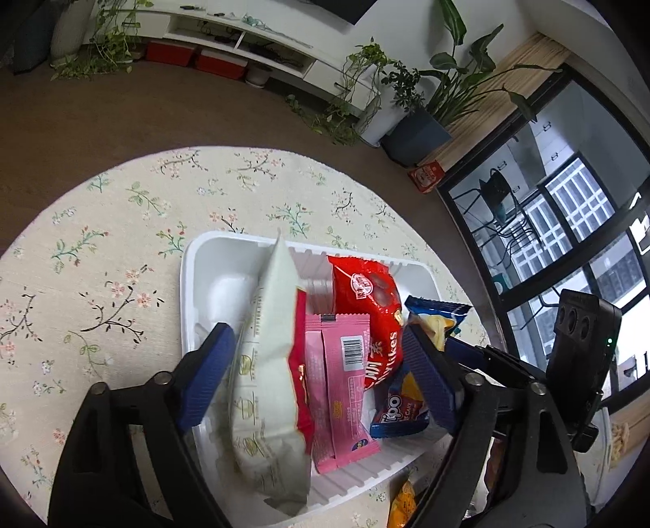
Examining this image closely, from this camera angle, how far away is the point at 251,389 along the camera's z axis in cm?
12.4

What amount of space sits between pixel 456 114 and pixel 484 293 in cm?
155.6

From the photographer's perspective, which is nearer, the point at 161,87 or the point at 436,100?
the point at 161,87

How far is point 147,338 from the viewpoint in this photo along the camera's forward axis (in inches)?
5.46

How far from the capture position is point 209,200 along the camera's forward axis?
0.22 m

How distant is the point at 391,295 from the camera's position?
0.19 m

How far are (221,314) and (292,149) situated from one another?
1209 mm

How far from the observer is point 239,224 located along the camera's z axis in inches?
9.05

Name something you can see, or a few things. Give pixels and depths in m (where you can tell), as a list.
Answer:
- pink pack (341, 390): 0.155 m
- white tray (211, 260): 0.174 m
- yellow pack (402, 504)
- pale green pack (268, 366): 0.137 m
- red pack (366, 293): 0.183 m

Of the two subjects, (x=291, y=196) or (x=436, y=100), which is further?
(x=436, y=100)

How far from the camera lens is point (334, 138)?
5.035ft

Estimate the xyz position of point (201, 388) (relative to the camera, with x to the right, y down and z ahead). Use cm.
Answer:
(-4.0, 4.5, 7.3)

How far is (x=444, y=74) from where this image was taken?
1370 mm

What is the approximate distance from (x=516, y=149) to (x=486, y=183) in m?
0.68

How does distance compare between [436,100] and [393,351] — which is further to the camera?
[436,100]

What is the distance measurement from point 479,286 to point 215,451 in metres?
2.30

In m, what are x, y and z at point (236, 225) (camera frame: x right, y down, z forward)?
(-0.076, -0.033, 0.228)

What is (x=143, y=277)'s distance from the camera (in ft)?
0.51
